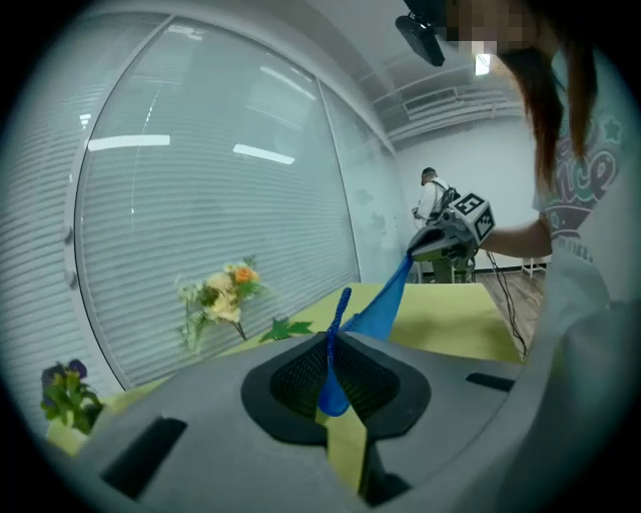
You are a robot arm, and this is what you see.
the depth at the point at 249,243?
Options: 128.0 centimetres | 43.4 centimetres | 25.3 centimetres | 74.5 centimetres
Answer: 43.4 centimetres
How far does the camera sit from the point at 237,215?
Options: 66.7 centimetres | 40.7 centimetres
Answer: 40.7 centimetres
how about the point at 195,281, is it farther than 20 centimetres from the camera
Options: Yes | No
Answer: Yes
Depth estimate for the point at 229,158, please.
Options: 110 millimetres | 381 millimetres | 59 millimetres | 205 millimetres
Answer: 381 millimetres
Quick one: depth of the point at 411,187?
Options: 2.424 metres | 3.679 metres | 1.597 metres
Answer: 2.424 metres
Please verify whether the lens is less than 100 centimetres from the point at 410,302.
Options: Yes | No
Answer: Yes
